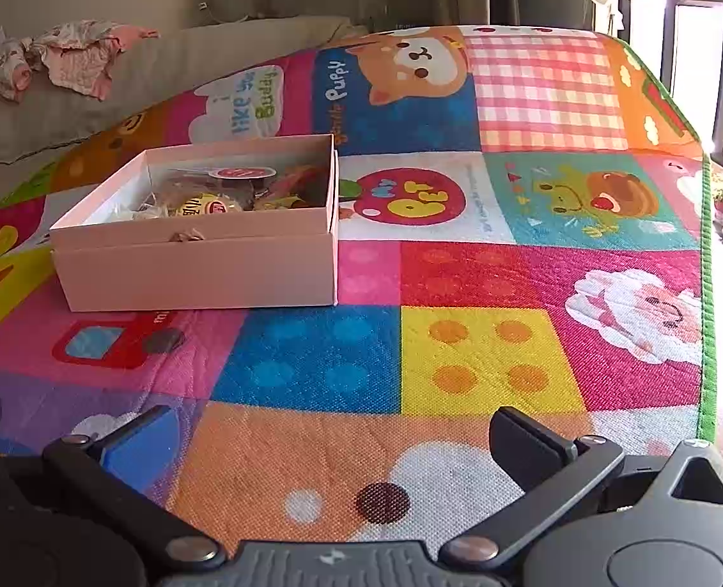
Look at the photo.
the spot at (x=640, y=36) range from camera = 2.704m
estimated depth of the spot at (x=677, y=1) = 2.122m
the spot at (x=376, y=227)/the spot at (x=238, y=235) closer to camera = the spot at (x=238, y=235)
the spot at (x=174, y=7) to the spot at (x=376, y=227) straight line = 1.277m
range the spot at (x=141, y=198) to the spot at (x=677, y=1) = 3.353m
depth of the spot at (x=516, y=154) = 0.529m
range the spot at (x=238, y=235) to the spot at (x=640, y=36) = 3.740m
the spot at (x=174, y=7) observed depth = 1.199m
